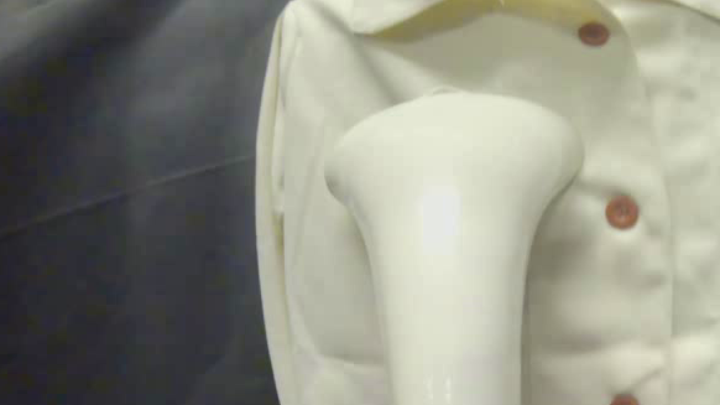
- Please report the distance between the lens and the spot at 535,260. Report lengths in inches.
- Approximately 6.5 inches
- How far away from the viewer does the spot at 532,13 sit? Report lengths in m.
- Approximately 0.177 meters
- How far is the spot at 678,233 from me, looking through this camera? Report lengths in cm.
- Approximately 13.5 centimeters
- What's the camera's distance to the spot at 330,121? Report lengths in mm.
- Approximately 222 millimeters
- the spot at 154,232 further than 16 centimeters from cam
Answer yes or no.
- Yes
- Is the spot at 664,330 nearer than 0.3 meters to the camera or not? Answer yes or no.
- Yes
